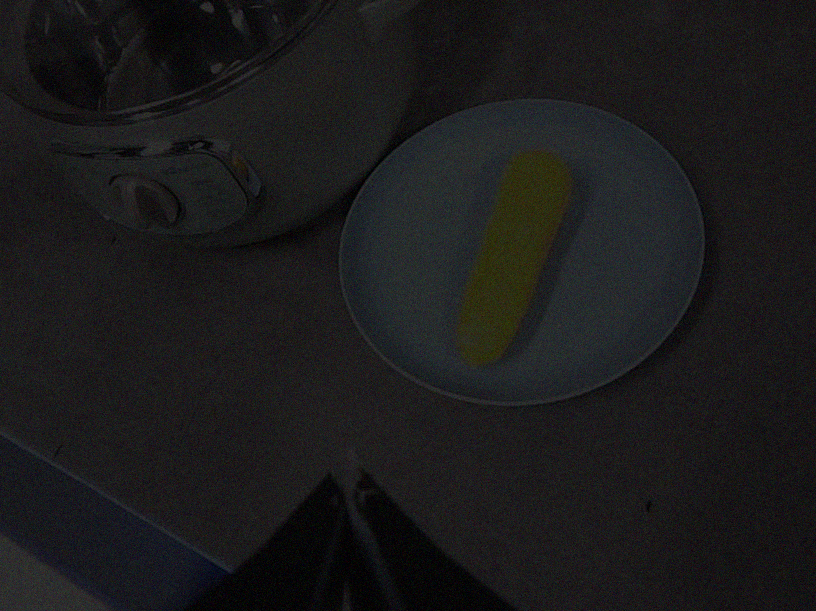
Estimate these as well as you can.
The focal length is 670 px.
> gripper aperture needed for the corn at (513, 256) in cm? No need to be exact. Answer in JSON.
{"value_cm": 3}
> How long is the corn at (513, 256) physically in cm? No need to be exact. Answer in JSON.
{"value_cm": 13}
